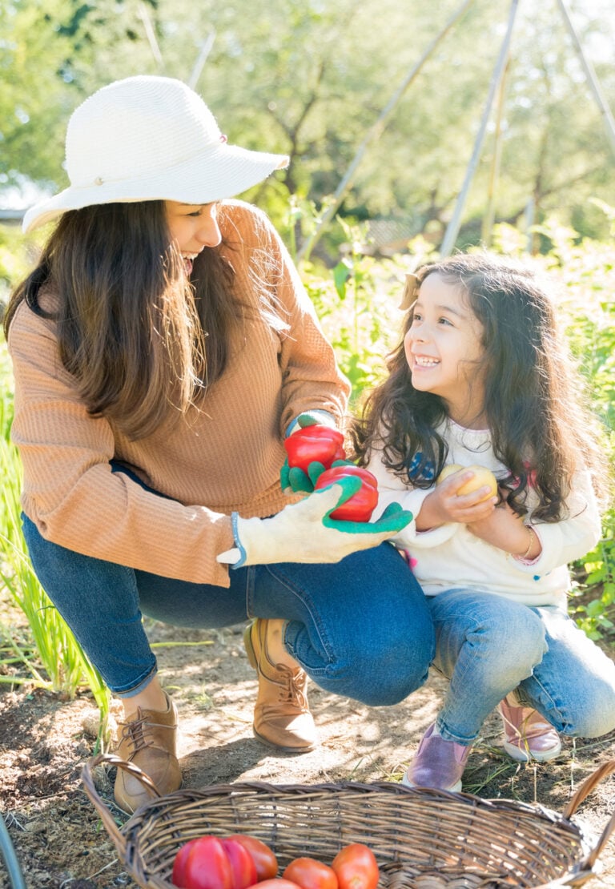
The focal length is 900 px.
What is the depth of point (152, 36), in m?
5.020
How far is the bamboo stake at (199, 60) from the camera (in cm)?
478.5
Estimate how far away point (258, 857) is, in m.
1.310
